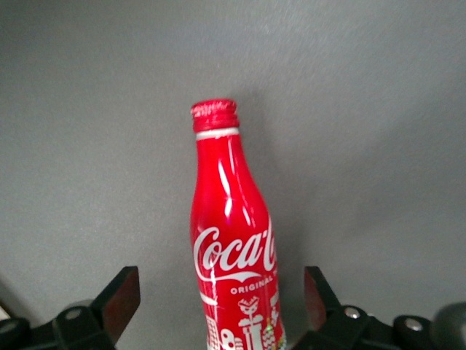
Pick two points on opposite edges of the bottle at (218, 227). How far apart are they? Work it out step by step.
True span ≈ 4.7 cm
Edges: (190, 231), (271, 221)
Span in the image = √((271 - 190)² + (231 - 221)²) = 82 px
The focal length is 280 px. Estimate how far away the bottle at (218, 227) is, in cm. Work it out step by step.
Distance = focal length · true span / span in the image = 280 · 4.7 / 82 = 16.0 cm
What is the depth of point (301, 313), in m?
0.208
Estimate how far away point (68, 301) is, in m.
0.224
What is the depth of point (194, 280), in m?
0.213
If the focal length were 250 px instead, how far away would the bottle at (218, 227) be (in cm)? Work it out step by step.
Distance = focal length · true span / span in the image = 250 · 4.7 / 82 = 14.3 cm
